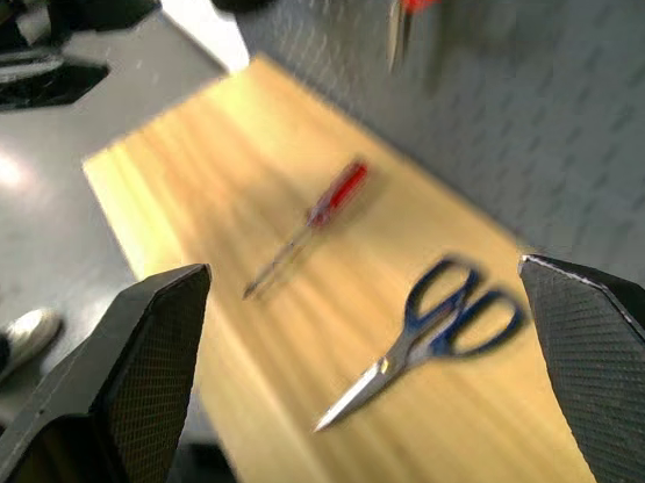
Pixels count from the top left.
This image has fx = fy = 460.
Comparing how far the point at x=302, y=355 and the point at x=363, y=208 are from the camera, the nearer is the point at x=302, y=355.
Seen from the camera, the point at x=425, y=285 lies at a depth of 37.6 centimetres.
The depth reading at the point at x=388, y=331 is 36.3 centimetres.
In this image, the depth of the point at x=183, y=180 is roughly 53.3 centimetres.
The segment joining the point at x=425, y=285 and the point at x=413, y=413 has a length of 10.5 centimetres.
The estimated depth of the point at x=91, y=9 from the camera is 28.5 centimetres.
